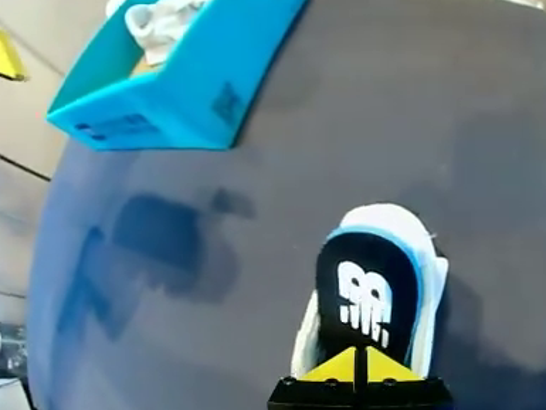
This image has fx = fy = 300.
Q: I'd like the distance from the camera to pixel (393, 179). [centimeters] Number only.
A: 25.9
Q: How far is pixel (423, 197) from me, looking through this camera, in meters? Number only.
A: 0.242
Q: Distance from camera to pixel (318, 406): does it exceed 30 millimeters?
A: yes
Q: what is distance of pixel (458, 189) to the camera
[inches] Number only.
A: 9.1
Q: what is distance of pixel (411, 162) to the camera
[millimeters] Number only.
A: 257
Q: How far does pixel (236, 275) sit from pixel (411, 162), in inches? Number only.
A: 8.1
